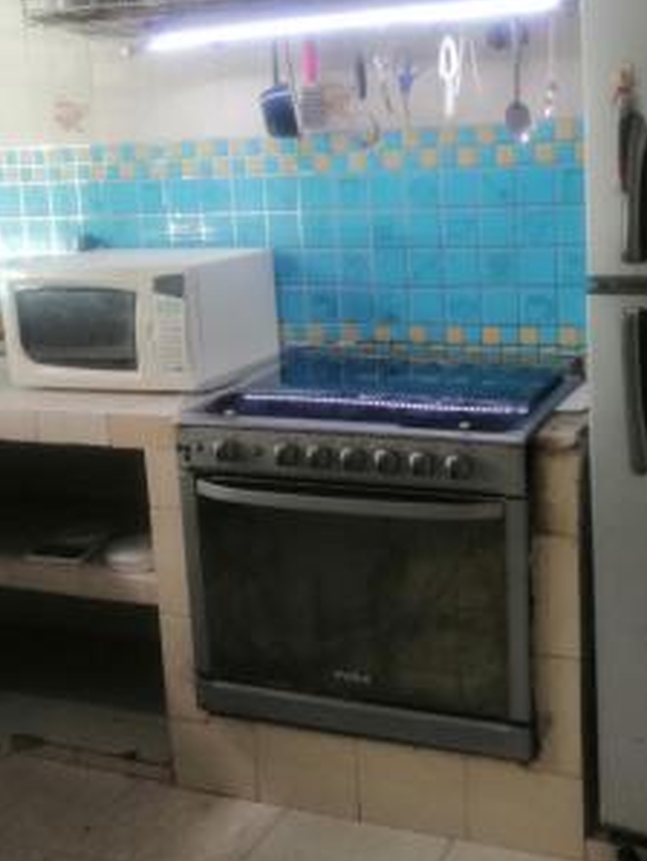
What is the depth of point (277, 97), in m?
2.654
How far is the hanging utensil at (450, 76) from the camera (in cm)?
253.6
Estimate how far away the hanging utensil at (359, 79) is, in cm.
262.3
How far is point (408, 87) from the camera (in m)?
2.583
